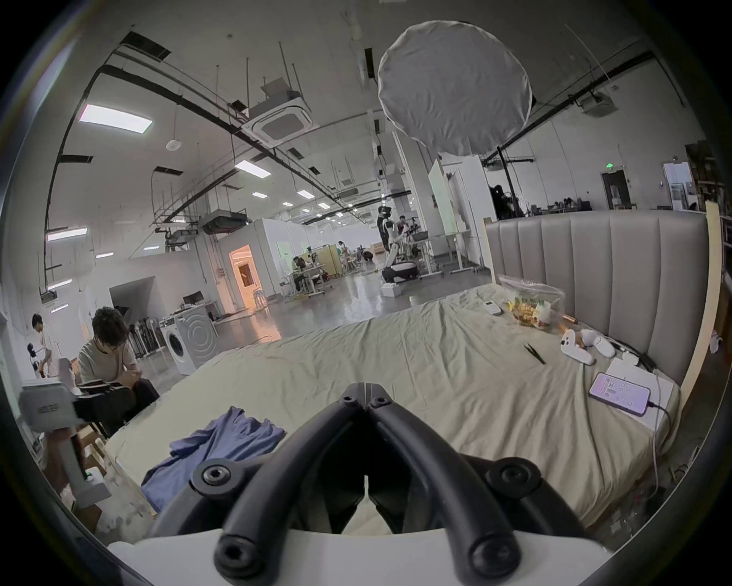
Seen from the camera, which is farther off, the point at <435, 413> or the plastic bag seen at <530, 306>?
The plastic bag seen at <530, 306> is further away.
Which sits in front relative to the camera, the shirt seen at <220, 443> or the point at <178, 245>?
Looks like the shirt seen at <220, 443>.
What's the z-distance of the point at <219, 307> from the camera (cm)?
Estimated at 667.3 centimetres.
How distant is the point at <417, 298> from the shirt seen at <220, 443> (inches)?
Straight line: 110.2 inches.
